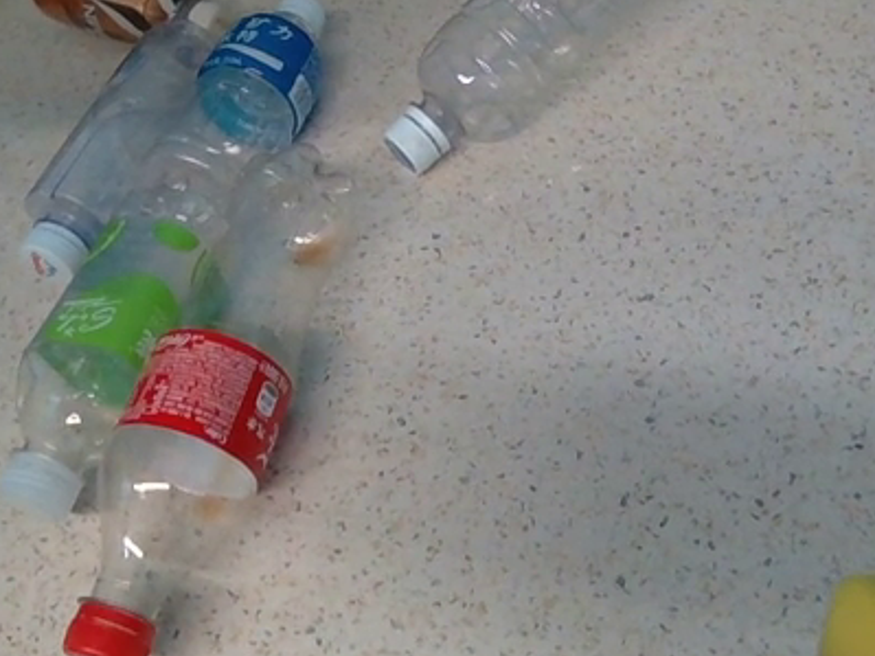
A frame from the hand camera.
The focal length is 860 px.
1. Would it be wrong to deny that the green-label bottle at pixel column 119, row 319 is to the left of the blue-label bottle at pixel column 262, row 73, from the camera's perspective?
yes
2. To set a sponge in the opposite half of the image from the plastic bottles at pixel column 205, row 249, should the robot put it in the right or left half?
right
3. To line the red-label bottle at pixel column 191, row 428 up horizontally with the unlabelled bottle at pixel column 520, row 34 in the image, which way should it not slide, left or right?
left
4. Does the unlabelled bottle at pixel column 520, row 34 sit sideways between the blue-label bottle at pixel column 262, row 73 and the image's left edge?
no
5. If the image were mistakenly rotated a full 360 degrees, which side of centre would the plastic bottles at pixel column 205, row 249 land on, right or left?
left
